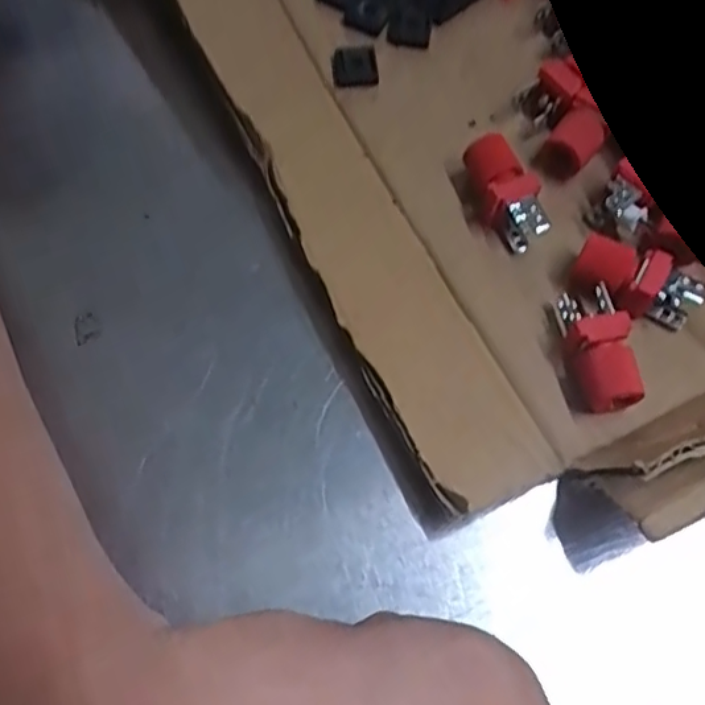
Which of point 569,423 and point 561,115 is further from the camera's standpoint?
point 561,115

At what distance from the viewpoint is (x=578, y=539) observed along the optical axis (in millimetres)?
190

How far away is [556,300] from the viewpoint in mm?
206

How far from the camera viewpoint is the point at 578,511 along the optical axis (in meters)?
0.18

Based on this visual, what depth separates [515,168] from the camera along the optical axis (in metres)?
0.21

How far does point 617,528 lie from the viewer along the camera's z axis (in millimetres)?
193

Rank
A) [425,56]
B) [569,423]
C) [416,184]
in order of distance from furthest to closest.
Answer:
[425,56] > [416,184] > [569,423]

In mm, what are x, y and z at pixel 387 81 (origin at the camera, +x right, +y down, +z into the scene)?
(11, -87, 236)

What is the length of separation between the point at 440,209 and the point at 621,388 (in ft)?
0.24

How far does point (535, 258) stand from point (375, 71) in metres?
0.08

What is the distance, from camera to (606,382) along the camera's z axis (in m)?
0.18

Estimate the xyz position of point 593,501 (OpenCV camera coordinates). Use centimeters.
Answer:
(6.1, 3.8, 18.5)

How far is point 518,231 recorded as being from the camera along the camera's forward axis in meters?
0.21

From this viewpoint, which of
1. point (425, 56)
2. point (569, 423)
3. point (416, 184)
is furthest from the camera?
point (425, 56)

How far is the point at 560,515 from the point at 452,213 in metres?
0.09

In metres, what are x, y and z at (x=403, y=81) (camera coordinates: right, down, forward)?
(0.016, -0.087, 0.235)

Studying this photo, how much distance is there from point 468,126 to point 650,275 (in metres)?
0.07

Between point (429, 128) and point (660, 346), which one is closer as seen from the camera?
point (660, 346)

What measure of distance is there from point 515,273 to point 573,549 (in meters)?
0.08

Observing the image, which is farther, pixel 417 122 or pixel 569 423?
pixel 417 122

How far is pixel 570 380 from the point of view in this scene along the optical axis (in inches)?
7.57

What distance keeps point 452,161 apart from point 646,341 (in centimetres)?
7.8

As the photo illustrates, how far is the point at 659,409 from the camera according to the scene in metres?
0.19
